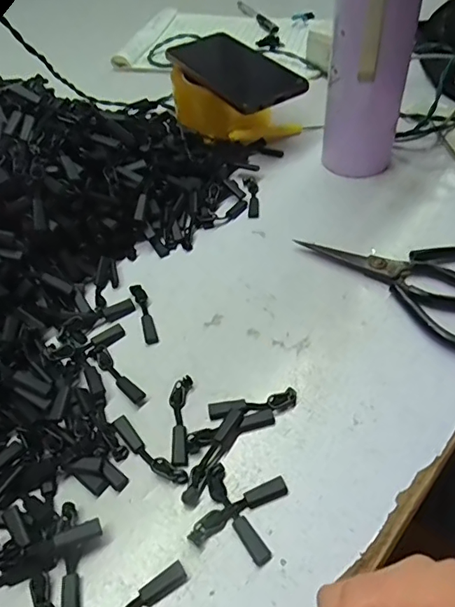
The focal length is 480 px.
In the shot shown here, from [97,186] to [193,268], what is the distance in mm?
101

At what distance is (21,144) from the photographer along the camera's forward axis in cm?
35.7

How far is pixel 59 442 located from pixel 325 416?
0.16 meters

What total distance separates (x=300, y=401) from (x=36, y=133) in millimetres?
276

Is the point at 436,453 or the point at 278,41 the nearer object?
the point at 436,453

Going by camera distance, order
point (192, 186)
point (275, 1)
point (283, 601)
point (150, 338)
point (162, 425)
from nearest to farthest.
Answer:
point (283, 601), point (162, 425), point (150, 338), point (192, 186), point (275, 1)

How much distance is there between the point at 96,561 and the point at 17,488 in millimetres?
63

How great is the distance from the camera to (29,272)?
13.94 inches

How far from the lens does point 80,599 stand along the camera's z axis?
0.24 m

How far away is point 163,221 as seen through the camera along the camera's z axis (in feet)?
1.33

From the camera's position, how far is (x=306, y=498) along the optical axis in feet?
0.86

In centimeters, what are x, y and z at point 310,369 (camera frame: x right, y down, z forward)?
(5.5, 4.3, 31.5)

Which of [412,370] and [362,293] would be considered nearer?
[412,370]

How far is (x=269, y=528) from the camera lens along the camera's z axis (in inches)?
9.90

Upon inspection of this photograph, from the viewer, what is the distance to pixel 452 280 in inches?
13.75

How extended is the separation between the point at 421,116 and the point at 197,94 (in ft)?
0.73

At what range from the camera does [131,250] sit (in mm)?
397

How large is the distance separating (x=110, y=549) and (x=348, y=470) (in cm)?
13.6

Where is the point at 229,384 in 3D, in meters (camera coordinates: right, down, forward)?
(0.002, 0.053, 0.311)

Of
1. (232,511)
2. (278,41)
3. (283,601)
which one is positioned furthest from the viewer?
(278,41)

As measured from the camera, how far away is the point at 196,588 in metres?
0.24

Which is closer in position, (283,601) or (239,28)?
(283,601)

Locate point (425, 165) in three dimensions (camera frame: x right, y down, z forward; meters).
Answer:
(0.188, -0.131, 0.454)
